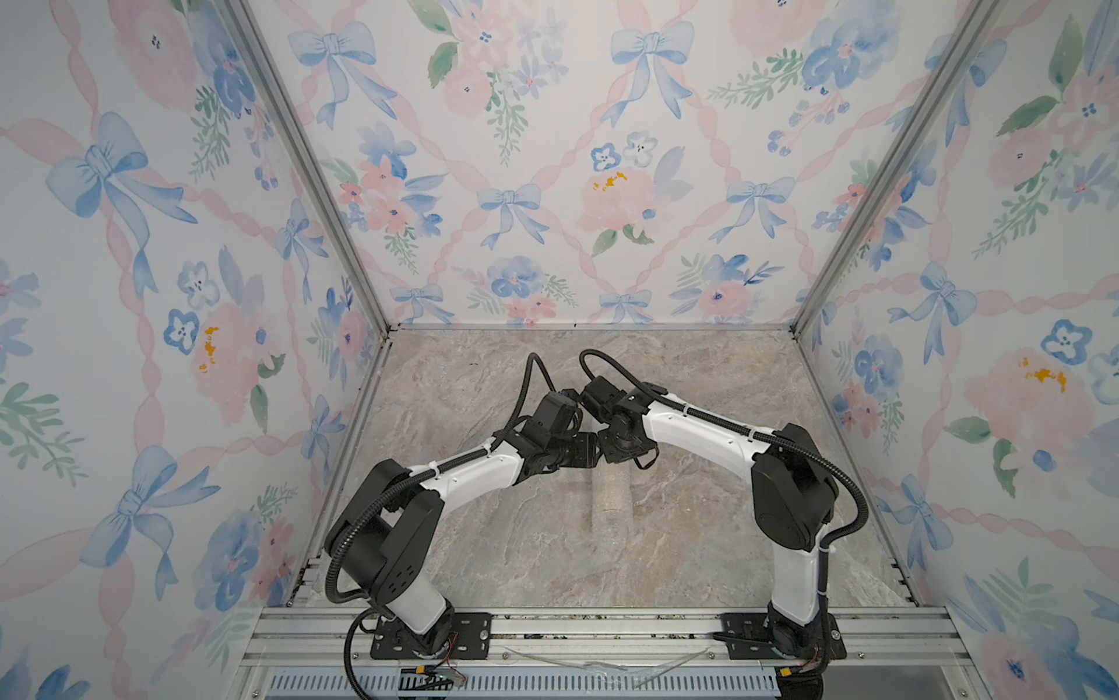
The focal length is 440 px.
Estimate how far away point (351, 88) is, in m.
0.80
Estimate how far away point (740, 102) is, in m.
0.83
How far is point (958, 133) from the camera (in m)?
0.77
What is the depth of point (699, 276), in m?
1.14
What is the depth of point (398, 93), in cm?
81.6
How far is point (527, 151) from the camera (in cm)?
89.8
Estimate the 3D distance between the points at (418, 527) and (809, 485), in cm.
45.7
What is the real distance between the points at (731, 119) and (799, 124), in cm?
13.5
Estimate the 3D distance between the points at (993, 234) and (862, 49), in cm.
38.7
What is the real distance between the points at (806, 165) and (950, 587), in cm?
84.1
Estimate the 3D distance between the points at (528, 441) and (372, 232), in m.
0.68
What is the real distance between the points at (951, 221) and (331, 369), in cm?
128.6
